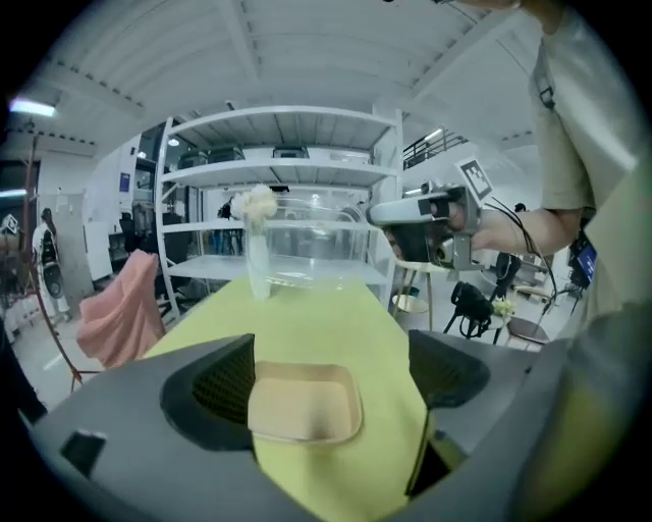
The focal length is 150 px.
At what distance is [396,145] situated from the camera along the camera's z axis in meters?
0.969

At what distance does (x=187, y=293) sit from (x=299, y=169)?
195.2 cm

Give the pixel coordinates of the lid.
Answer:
(311, 240)

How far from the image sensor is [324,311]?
0.451 m

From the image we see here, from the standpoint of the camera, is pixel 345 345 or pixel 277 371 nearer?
pixel 277 371

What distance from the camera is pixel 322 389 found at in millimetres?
207

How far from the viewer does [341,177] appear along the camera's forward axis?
1.282 meters

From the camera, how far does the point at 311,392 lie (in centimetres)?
20.3

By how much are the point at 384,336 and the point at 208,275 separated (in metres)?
1.339

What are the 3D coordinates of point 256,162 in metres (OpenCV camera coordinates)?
(-0.499, -0.672, 0.890)

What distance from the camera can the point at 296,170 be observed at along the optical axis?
1116 millimetres

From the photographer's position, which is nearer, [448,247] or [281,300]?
[448,247]

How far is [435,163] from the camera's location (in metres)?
3.563

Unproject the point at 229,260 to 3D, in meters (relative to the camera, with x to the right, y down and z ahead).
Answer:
(-1.060, -0.001, 1.474)

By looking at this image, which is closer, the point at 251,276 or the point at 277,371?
the point at 277,371

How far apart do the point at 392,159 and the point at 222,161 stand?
140.2cm

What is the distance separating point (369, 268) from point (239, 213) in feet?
4.316

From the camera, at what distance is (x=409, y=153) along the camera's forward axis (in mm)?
4611
